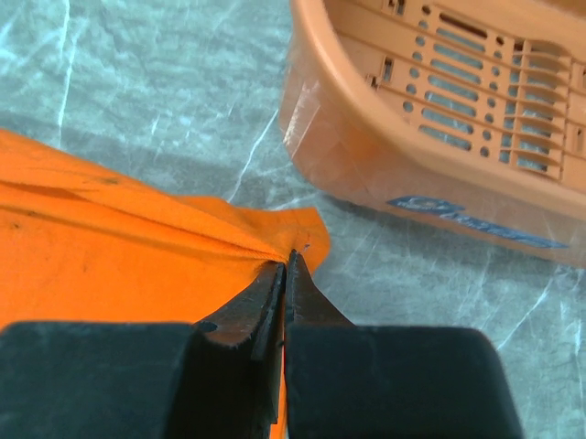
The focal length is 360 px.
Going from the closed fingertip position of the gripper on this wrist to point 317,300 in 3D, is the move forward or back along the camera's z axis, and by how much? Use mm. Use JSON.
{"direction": "back", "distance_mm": 55}

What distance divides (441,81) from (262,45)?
0.518ft

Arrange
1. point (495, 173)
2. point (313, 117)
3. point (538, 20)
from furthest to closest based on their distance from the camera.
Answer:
point (538, 20), point (313, 117), point (495, 173)

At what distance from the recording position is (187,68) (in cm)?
28.2

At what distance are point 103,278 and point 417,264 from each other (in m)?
0.239

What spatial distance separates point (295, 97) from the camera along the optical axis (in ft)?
0.652

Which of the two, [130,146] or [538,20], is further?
[538,20]

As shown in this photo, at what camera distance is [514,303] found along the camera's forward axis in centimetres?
31.6

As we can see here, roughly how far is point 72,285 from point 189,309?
0.079 meters

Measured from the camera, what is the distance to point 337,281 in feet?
0.933

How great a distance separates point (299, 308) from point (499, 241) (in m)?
0.233

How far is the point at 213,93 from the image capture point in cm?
28.4

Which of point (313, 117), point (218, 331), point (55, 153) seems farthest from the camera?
point (55, 153)

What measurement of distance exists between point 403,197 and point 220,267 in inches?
5.37

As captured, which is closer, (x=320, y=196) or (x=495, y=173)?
(x=495, y=173)

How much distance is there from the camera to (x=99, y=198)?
9.08 inches

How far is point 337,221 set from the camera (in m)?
0.291

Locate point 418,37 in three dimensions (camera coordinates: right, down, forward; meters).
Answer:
(0.104, -0.160, 0.314)

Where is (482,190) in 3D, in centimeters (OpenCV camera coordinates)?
(7.5, -1.1, 14.8)

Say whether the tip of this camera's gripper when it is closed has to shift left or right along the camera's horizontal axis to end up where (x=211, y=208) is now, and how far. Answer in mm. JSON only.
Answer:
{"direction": "left", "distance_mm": 57}

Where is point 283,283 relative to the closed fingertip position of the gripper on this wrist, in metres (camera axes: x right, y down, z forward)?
(0.000, 0.002, -0.037)

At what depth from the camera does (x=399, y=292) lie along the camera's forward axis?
29.4 cm

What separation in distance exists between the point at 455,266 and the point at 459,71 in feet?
0.565

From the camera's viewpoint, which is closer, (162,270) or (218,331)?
(218,331)

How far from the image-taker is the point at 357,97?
4.76 inches

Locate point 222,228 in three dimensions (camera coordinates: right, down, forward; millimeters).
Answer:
(-50, 6, 228)

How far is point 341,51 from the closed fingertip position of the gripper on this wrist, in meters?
0.082
